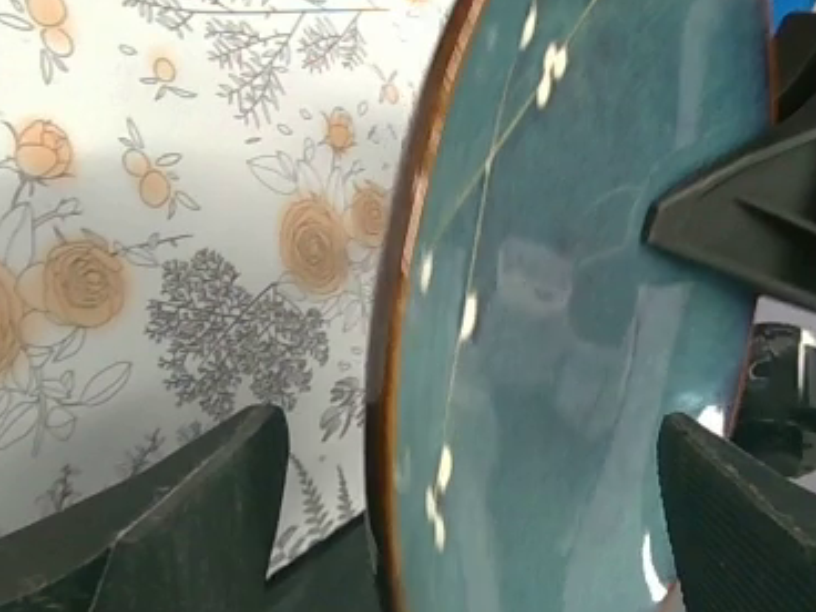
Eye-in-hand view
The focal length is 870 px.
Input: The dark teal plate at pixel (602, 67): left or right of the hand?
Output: Looks like right.
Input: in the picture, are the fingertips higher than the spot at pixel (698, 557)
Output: Yes.
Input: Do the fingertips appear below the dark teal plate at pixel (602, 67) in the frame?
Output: Yes.
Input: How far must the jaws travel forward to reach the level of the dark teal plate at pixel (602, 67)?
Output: Something like 92 millimetres.
